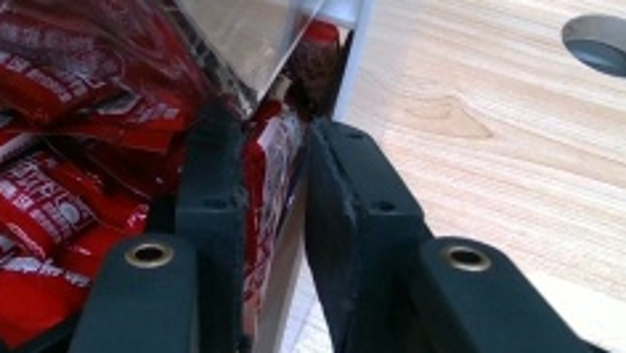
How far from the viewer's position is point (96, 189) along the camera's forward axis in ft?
0.370

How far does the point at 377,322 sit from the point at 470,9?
0.275m

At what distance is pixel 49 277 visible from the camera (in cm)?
10.6

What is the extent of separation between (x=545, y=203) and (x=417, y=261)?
0.618ft

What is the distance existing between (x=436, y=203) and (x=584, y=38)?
0.160m

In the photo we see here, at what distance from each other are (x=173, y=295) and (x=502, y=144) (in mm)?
225

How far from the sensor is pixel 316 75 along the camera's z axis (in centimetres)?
10.1

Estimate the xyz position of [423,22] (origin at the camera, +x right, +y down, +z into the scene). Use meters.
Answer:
(0.057, -0.081, 0.312)

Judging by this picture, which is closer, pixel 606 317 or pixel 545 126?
pixel 606 317

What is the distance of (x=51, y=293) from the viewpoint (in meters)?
0.103

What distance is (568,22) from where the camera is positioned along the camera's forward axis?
0.324 metres

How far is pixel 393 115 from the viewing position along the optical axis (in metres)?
0.269

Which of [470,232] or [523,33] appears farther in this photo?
[523,33]

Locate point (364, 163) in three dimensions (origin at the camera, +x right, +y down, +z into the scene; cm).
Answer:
(0.7, -0.2, 8.8)

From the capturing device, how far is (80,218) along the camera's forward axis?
0.114 metres

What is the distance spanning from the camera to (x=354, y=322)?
8.1 centimetres

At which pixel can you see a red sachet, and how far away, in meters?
[274, 160], 0.091 meters
